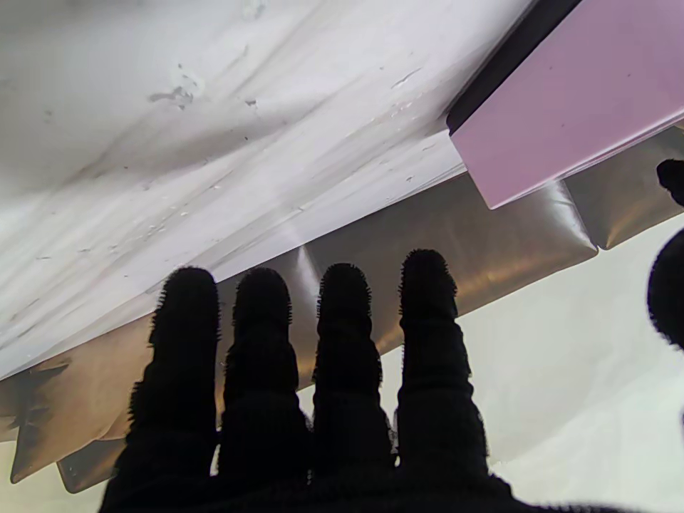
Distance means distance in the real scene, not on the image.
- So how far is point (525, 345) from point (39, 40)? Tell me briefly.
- Around 0.577 meters.
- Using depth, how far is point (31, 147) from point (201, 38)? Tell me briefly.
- ~0.066 meters
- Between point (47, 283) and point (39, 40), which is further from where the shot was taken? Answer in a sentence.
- I think point (47, 283).
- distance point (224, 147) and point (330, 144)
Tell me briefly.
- Around 0.073 meters, point to point.
